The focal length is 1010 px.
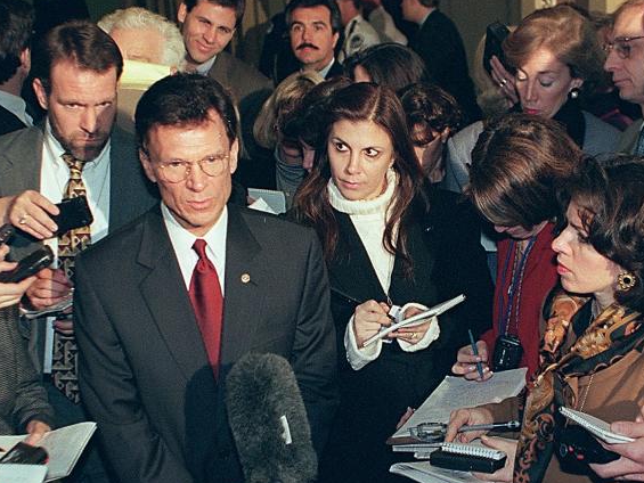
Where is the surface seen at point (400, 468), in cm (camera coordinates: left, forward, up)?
(-18, 235, -53)

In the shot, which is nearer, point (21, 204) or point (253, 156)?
point (21, 204)

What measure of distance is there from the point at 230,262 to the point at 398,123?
82 cm

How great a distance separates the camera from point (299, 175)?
4055mm

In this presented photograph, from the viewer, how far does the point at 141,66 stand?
14.0 feet

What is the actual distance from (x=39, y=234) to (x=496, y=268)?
1.51 m

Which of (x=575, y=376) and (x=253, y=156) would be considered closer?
(x=575, y=376)

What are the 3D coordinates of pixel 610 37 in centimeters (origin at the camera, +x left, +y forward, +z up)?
(-104, 371, 73)

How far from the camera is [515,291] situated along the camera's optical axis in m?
2.96

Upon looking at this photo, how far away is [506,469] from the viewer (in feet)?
7.86

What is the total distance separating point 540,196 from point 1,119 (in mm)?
2425

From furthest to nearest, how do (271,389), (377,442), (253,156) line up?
1. (253,156)
2. (377,442)
3. (271,389)

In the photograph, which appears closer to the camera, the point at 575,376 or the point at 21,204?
the point at 575,376

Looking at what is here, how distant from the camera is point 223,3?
17.4 ft

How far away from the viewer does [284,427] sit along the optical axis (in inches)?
70.8

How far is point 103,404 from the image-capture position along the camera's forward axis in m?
2.49

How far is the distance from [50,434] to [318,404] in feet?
2.33

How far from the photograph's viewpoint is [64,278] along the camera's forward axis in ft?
9.65

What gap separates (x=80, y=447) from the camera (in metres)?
2.43

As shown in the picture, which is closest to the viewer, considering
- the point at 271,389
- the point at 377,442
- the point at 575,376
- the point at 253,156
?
the point at 271,389

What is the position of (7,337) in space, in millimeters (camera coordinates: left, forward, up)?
(888, 2803, -271)

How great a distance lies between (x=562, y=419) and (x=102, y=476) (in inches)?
57.2

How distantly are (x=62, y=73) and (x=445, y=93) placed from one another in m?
1.40
